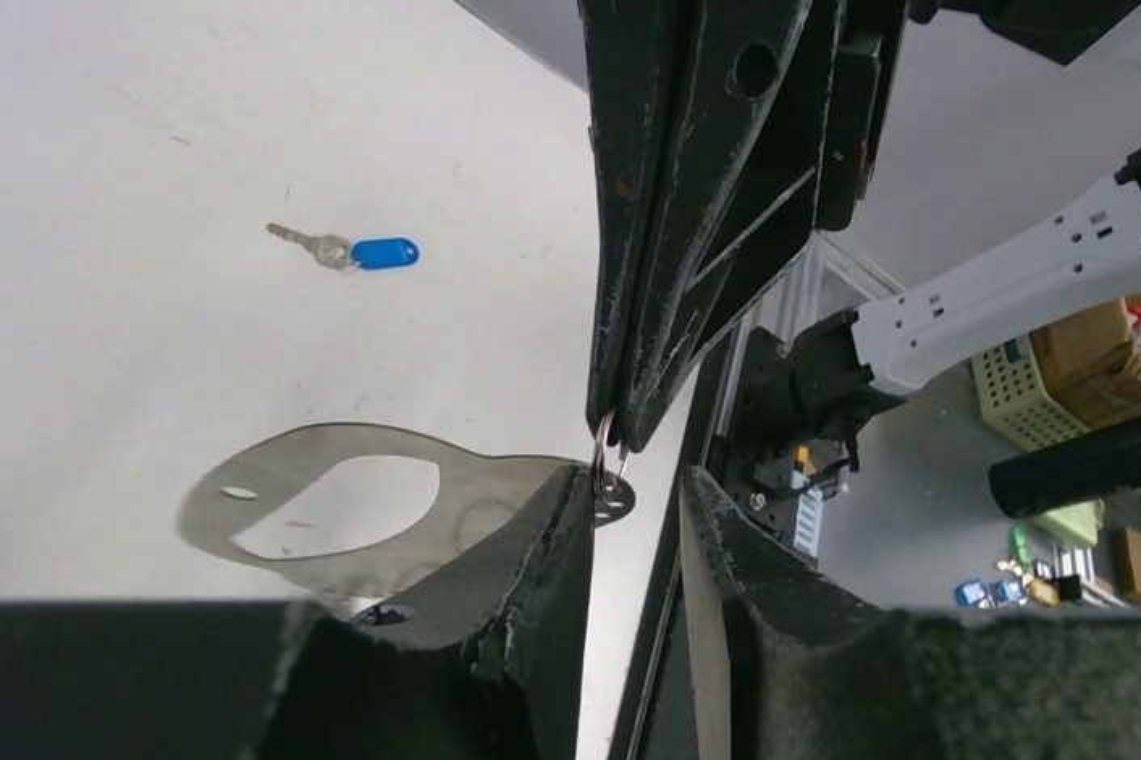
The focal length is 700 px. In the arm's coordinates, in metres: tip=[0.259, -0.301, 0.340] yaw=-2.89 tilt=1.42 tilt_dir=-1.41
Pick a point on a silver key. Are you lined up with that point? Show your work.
Silver key: pixel (332, 246)
Spot straight below the gripper: (325, 669)
Gap right in the picture ≈ -0.057 m
Gap up in the picture ≈ 0.267 m
Picture right, in the arm's axes = (cos(yaw), sin(yaw)) = (cos(-2.89), sin(-2.89)) = (-0.969, -0.249)
Picture up, in the arm's axes = (-sin(yaw), cos(yaw)) = (0.249, -0.969)
Move = gap right · picture right + gap up · picture up = -0.057 · (-0.969, -0.249) + 0.267 · (0.249, -0.969) = (0.122, -0.245) m
Goal = tip + move = (0.259, -0.301) + (0.122, -0.245) = (0.381, -0.546) m
Length of the move = √(0.122² + (-0.245)²) = 0.274 m
Lined up (within 0.02 m)? 0.274 ≥ 0.02, so no
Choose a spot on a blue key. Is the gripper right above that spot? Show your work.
Blue key: pixel (393, 251)
Spot straight below the gripper: (325, 669)
Gap right in the picture ≈ -0.019 m, after correcting for the viewing angle (in raw pixels, the point is right of the landing spot)
Gap up in the picture ≈ 0.276 m
Picture right, in the arm's axes = (cos(yaw), sin(yaw)) = (cos(-2.89), sin(-2.89)) = (-0.969, -0.249)
Picture up, in the arm's axes = (-sin(yaw), cos(yaw)) = (0.249, -0.969)
Move = gap right · picture right + gap up · picture up = -0.019 · (-0.969, -0.249) + 0.276 · (0.249, -0.969) = (0.087, -0.263) m
Goal = tip + move = (0.259, -0.301) + (0.087, -0.263) = (0.346, -0.564) m
Length of the move = √(0.087² + (-0.263)²) = 0.277 m
Lined up (within 0.02 m)? 0.277 ≥ 0.02, so no
